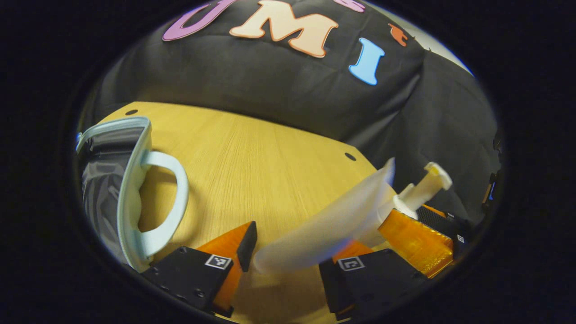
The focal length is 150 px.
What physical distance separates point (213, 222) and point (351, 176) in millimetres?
300

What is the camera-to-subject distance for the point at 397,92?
0.42 metres

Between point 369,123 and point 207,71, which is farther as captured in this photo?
point 369,123

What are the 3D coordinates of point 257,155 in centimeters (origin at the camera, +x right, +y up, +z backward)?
(-5.6, 1.8, -25.6)

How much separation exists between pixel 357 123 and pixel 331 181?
1.233ft

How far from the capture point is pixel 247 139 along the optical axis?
298 millimetres

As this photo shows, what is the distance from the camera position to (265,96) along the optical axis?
0.40 metres

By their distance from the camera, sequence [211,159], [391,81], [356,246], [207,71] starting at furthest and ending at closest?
[391,81] > [207,71] > [211,159] > [356,246]

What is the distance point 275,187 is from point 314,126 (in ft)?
1.20

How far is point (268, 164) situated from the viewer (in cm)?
24.7

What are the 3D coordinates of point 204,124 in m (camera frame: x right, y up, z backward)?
(-0.201, 0.110, -0.296)

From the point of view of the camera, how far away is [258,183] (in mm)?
200

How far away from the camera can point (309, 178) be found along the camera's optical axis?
252 mm

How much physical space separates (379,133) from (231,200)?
0.62 meters

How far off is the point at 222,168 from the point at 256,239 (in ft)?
0.41

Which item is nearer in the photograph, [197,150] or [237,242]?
[237,242]

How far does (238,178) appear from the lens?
191 millimetres

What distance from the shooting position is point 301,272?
96 millimetres

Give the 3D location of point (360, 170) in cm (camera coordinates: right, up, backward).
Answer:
(20.5, -1.9, -37.2)

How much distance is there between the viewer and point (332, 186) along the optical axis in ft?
0.84

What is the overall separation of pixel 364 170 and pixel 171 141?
1.579ft

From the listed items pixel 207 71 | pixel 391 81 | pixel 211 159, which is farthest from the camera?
pixel 391 81

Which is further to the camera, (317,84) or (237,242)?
(317,84)
